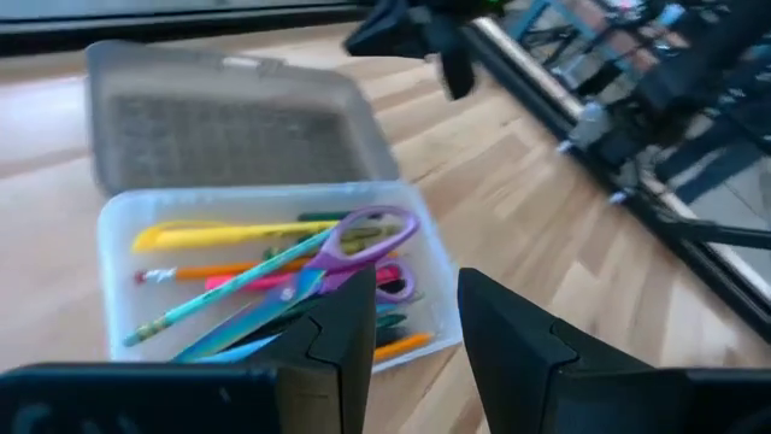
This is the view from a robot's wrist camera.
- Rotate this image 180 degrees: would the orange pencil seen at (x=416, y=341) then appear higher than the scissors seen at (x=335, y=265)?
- Yes
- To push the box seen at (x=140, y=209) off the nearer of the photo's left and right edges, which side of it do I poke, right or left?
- Right
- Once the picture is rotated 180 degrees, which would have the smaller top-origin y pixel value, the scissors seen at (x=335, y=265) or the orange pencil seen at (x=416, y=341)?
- The orange pencil
